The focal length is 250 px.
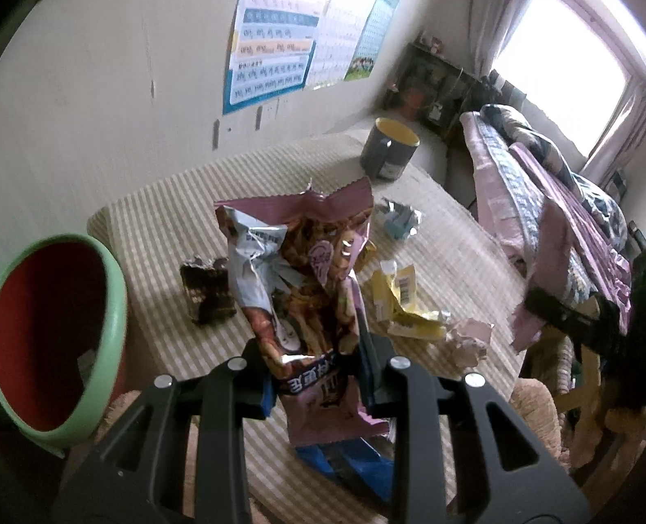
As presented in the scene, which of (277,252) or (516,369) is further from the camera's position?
(516,369)

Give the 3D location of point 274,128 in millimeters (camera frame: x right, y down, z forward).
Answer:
(-168, -463, 775)

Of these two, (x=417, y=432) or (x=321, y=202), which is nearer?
(x=417, y=432)

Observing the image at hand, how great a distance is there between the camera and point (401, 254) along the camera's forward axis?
32.6 cm

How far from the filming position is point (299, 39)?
0.527 metres

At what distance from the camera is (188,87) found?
14.36 inches

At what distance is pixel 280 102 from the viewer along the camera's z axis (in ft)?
2.279

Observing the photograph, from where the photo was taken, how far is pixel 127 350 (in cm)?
17.1

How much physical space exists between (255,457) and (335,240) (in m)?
0.187

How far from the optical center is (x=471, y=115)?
137.0 cm

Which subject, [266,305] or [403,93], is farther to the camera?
[403,93]

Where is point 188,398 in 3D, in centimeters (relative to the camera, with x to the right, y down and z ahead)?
(-4.3, 4.5, 6.4)

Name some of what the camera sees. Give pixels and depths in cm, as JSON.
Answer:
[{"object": "crumpled pink scrap", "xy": [469, 338], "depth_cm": 23.6}, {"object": "torn pink snack bag", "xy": [306, 262], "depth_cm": 10.0}, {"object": "dark wrapper", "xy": [208, 295], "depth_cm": 19.9}, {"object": "grey mug", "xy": [390, 150], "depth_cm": 36.3}, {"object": "striped table", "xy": [465, 250], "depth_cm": 37.6}, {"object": "blue wrapper", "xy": [355, 466], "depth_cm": 14.6}]

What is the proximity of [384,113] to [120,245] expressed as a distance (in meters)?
2.266

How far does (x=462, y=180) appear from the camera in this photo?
53.70 inches

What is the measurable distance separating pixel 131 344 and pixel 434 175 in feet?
5.500

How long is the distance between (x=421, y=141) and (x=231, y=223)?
2098 mm

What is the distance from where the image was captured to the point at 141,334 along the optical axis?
0.183m
